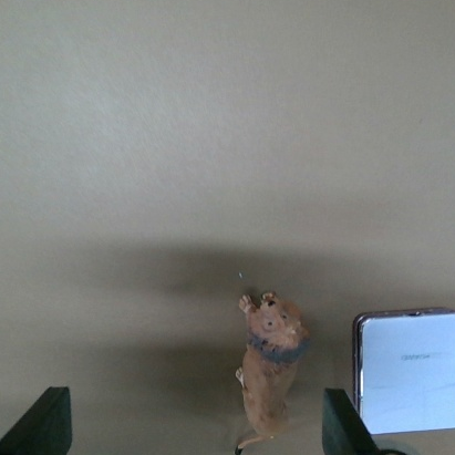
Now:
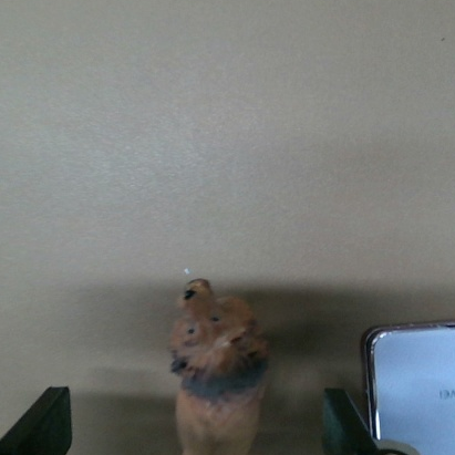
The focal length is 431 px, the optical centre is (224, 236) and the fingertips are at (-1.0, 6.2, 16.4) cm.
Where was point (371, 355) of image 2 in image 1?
[360, 332]
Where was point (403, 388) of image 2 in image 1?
[379, 354]
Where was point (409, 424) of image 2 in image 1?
[380, 376]
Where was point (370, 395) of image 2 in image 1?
[357, 359]
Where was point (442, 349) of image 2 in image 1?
[405, 330]
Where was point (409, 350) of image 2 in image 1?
[385, 330]
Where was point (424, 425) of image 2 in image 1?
[390, 377]
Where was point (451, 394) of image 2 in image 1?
[408, 358]
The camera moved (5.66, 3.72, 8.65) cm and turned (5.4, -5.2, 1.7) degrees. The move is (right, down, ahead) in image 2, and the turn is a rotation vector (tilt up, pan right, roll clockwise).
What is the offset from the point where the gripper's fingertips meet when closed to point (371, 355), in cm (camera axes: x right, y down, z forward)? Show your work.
Same point in image 1: (360, 332)
Lens distortion: small
Corrected for the turn = (360, 332) rotated by (-5.4, 5.2, -1.7) degrees = (412, 375)
Disparity in x = 412 - 371 = 41 px
Pixels from centre = 412 - 224 = 188 px
Depth = (focal length * move right - pixels from centre * move ahead) / disparity = (431 * 5.66 - 188 * 8.65) / 41 = (2439.46 - 1626.2) / 41 = 813.26 / 41 = 19.8 cm
Right of the camera = (x - centre x) * depth / focal length = (371 - 224) * 19.8 / 431 = 6.8 cm
Down from the camera = (y - centre y) * depth / focal length = (355 - 236) * 19.8 / 431 = 5.5 cm
From the fingertips = (right, down, depth) - fingertips = (6.8, 5.5, 19.8) - (-1.0, 6.2, 16.4) = (7.8, -0.7, 3.4) cm
Would the fingertips close on that exact spot? no
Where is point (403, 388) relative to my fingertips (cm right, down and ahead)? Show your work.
Same point in image 1: (379, 354)
Lens distortion: small
Corrected for the turn = (379, 354) rotated by (-5.4, 5.2, -1.7) degrees = (435, 399)
Disparity in x = 435 - 403 = 32 px
Pixels from centre = 435 - 224 = 211 px
Depth = (focal length * move right - pixels from centre * move ahead) / disparity = (431 * 5.66 - 211 * 8.65) / 32 = (2439.46 - 1825.15) / 32 = 614.31 / 32 = 19.2 cm
Right of the camera = (x - centre x) * depth / focal length = (403 - 224) * 19.2 / 431 = 8.0 cm
Down from the camera = (y - centre y) * depth / focal length = (388 - 236) * 19.2 / 431 = 6.8 cm
From the fingertips = (right, down, depth) - fingertips = (8.0, 6.8, 19.2) - (-1.0, 6.2, 16.4) = (9.0, 0.6, 2.8) cm
Would the fingertips close on that exact spot? no
